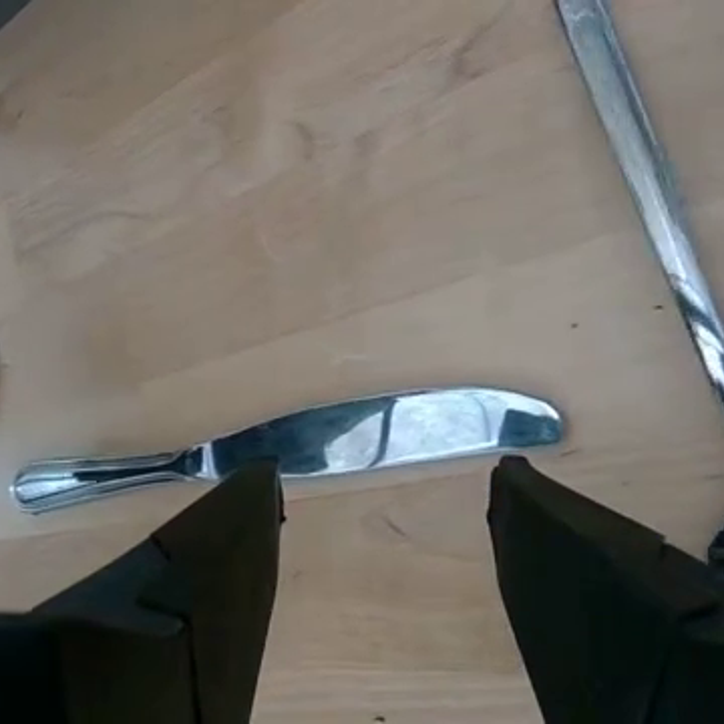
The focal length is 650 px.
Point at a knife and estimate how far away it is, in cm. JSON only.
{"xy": [423, 425], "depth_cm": 16.3}
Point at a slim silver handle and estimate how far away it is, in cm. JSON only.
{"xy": [664, 190], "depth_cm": 13.2}
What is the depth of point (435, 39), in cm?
16.3
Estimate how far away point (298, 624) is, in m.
0.186
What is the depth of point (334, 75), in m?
0.180
